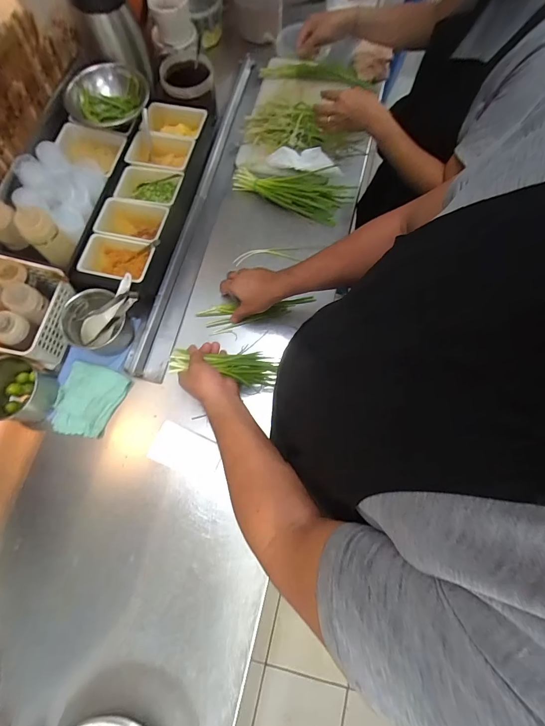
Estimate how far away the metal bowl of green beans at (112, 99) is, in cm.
74.8
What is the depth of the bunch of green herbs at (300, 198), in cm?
79.7
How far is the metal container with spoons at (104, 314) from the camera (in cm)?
68.3
